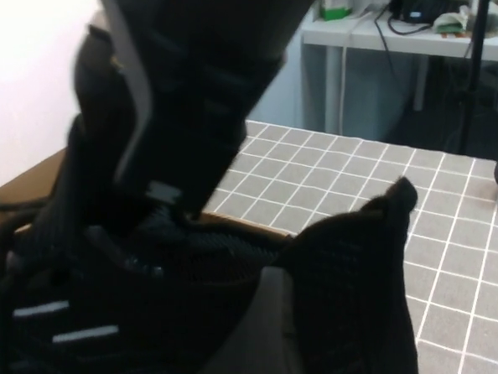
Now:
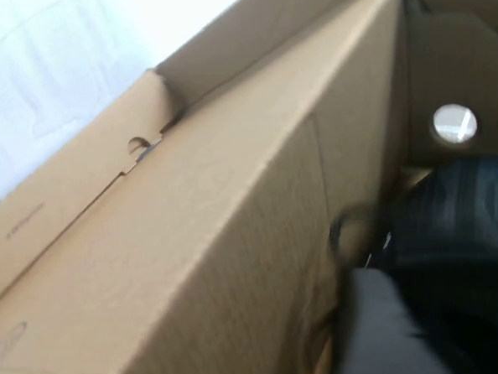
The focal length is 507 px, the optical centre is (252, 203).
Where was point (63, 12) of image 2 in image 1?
out of view
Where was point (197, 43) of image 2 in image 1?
[16, 181]
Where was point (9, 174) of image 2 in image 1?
out of view
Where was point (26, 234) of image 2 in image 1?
out of view
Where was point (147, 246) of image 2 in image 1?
out of view
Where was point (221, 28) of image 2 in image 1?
[28, 177]
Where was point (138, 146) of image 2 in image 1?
out of view
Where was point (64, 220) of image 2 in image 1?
out of view
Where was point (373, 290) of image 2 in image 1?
on the gripper
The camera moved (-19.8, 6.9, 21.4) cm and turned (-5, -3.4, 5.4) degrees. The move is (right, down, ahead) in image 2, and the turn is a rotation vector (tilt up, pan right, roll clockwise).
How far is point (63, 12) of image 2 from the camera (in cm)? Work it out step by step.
Match in image 1: out of view, so can't triangulate
Depth by eye ≈ 34.6 cm
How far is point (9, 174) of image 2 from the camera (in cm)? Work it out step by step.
Match in image 1: out of view, so can't triangulate
Depth by eye ≈ 33.1 cm
